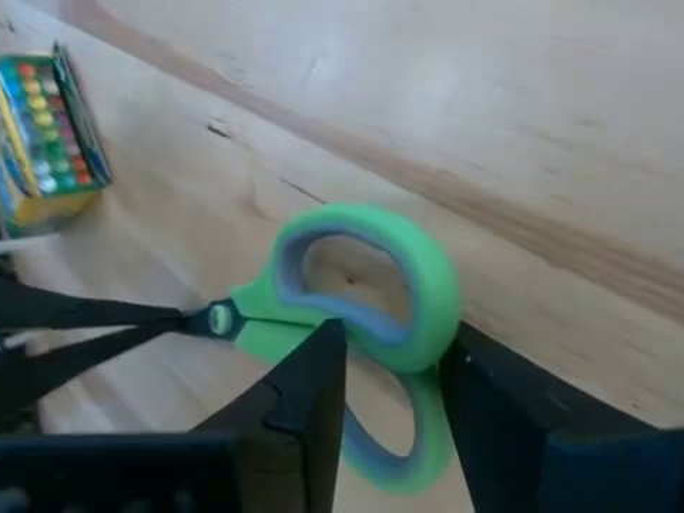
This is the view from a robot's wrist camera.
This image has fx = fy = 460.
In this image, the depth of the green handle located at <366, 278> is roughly 0.141 m.
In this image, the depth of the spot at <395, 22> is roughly 0.112 m.
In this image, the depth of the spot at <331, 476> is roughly 0.082 m.
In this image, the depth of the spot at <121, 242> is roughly 0.272 m.
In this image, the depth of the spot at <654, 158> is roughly 0.082 m.
